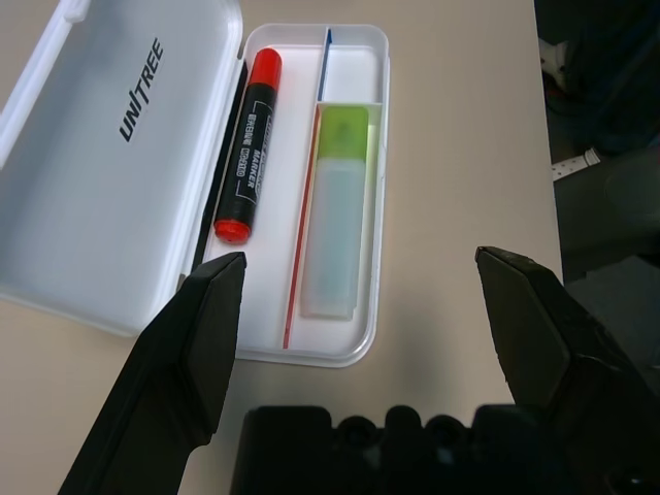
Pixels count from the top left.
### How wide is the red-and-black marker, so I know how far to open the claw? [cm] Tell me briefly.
About 1.7 cm.

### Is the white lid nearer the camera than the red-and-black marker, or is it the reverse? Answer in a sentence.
It's the white lid.

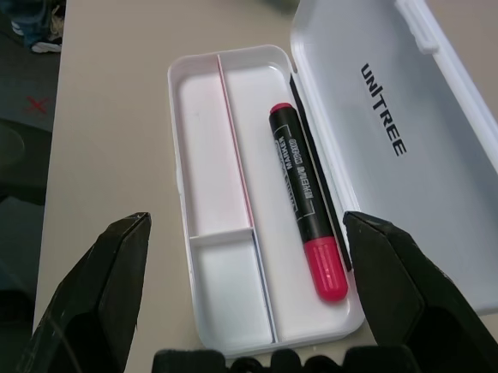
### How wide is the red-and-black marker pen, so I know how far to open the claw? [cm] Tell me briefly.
About 1.7 cm.

